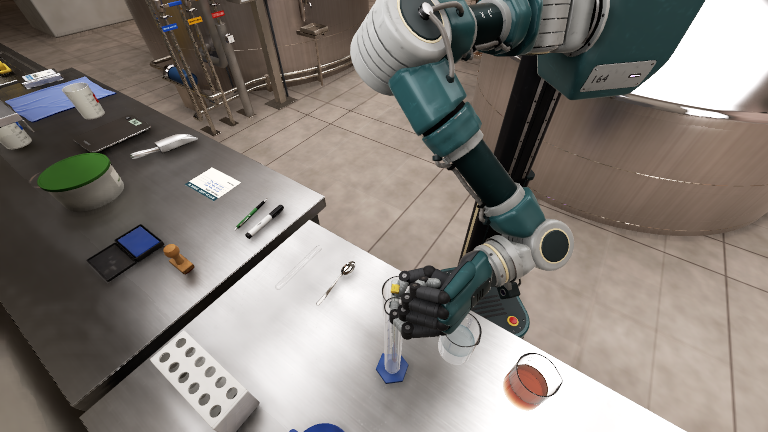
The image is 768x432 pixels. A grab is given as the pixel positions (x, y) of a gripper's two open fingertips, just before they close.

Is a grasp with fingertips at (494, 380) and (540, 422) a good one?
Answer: No

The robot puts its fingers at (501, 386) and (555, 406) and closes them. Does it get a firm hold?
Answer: Yes

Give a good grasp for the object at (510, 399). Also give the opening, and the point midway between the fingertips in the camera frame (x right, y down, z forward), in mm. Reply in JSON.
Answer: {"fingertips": [[504, 365], [543, 413]], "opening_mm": 88, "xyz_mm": [240, 297, 552]}

